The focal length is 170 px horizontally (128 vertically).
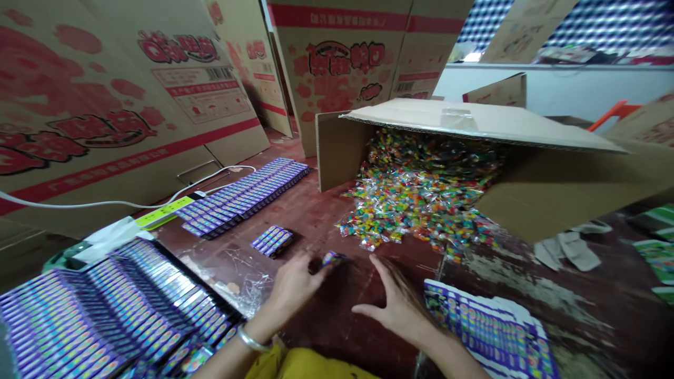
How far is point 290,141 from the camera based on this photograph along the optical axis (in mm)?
992

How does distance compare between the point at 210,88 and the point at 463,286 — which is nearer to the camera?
the point at 463,286

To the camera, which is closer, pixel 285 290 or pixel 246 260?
pixel 285 290

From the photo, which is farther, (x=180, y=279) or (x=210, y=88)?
(x=210, y=88)

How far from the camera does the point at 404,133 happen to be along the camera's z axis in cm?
54.8

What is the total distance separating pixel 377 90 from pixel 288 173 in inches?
23.59

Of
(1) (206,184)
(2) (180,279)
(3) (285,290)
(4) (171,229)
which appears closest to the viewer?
(3) (285,290)

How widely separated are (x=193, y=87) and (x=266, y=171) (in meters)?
0.417

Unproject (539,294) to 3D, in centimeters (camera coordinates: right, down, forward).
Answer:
(44.5, 31.5, 36.8)

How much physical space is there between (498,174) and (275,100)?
1044mm

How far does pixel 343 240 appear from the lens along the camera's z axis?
469 millimetres

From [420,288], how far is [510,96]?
2.480 m

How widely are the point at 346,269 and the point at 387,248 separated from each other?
0.456 ft

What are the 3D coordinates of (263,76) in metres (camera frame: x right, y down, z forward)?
(-0.389, -0.747, 0.830)

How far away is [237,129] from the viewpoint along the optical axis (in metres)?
0.725

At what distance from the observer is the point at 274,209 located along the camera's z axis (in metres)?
0.567

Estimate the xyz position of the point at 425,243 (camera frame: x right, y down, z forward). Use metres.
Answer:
(0.235, 0.205, 0.461)

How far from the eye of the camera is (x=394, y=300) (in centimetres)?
27.5

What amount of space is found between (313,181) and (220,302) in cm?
52.0

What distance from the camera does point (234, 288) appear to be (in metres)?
0.374

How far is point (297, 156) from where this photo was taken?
856 mm

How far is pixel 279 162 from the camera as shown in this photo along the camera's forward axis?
0.721 metres

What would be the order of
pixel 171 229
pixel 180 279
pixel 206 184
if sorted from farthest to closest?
pixel 206 184, pixel 171 229, pixel 180 279
